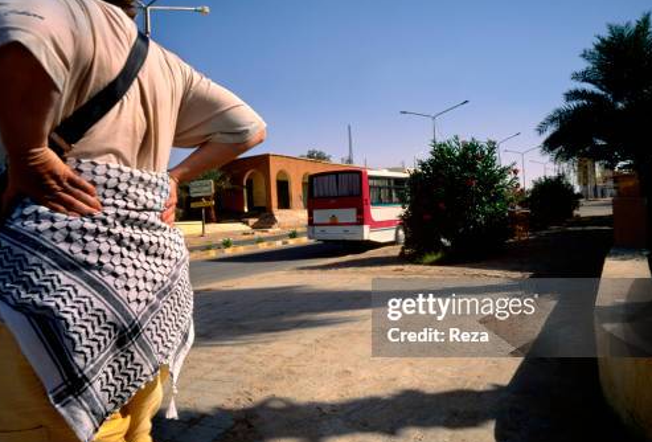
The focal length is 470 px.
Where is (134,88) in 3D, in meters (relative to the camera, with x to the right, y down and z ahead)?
(-0.52, -0.36, 1.25)

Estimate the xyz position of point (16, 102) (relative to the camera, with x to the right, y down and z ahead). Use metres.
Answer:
(-0.66, -0.25, 0.96)

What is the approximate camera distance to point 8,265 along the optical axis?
40.7 inches

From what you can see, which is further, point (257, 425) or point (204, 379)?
point (204, 379)

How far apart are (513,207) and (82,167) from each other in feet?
45.6

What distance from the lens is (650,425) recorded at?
8.30ft

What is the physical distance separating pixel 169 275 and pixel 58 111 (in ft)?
1.65

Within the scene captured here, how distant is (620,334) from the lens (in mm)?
2914

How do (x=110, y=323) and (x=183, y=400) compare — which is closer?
(x=110, y=323)

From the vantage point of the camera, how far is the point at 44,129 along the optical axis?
39.8 inches

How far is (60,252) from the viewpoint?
1047 mm

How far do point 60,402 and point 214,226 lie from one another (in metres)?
32.5

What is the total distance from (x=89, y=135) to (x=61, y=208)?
8.1 inches

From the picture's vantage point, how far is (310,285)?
337 inches

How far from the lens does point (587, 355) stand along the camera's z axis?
4.19 meters

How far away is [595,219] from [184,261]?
26735mm

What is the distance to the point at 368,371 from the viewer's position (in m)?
3.83

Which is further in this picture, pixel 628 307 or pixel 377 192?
pixel 377 192

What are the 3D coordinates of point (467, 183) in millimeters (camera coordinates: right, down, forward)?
(3226, -859, 11015)

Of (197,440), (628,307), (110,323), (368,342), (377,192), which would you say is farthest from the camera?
(377,192)

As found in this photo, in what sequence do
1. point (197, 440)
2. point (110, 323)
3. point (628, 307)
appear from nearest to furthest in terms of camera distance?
point (110, 323) → point (197, 440) → point (628, 307)

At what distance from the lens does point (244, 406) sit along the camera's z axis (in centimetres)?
320

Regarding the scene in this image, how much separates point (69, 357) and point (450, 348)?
3.88m
